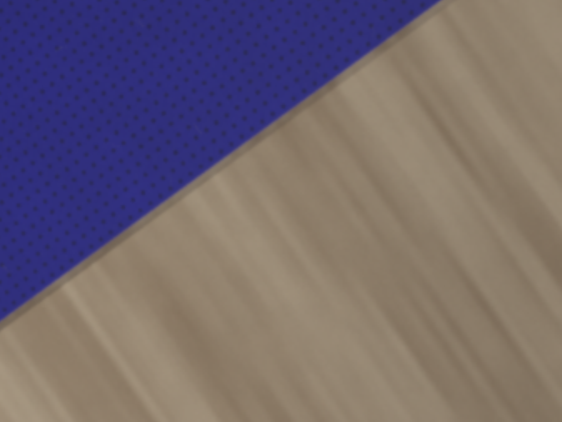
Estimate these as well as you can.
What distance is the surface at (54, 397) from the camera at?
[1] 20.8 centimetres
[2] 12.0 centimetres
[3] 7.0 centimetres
1
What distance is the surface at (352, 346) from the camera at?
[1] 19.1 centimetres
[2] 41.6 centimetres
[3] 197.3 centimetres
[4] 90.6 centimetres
1
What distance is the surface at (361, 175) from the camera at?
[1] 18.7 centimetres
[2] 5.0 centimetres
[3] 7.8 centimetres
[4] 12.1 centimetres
1
